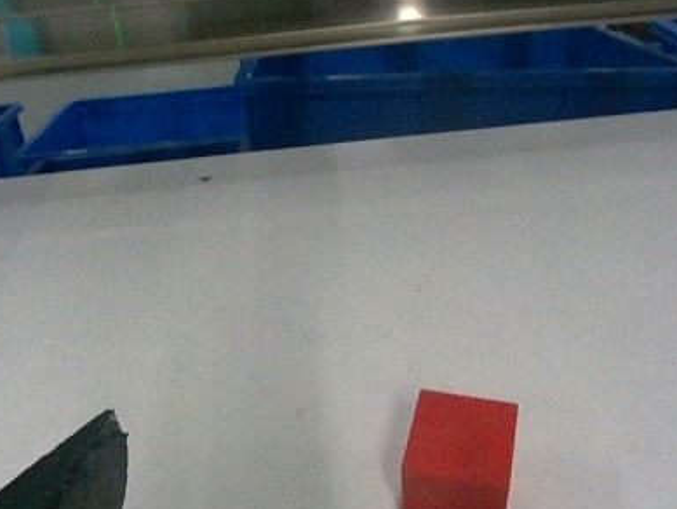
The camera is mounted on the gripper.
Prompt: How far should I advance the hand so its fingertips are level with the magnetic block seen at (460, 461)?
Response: 9.3 centimeters.

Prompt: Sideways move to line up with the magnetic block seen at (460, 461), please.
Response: Right by 2.6 centimeters.

